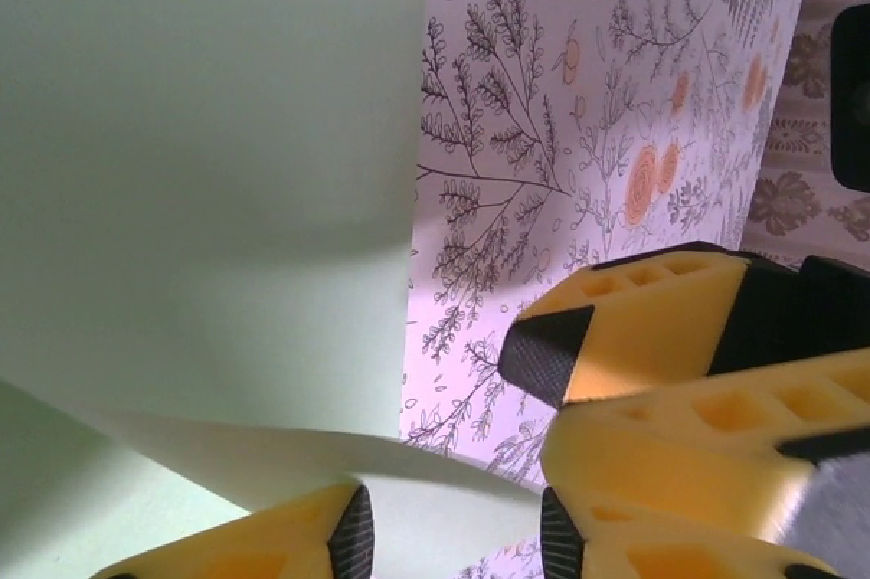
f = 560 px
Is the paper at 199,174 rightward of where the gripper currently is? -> no
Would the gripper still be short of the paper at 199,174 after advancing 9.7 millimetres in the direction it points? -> yes
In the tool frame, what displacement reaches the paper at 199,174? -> 43 millimetres to the left, 51 millimetres up, 22 millimetres forward
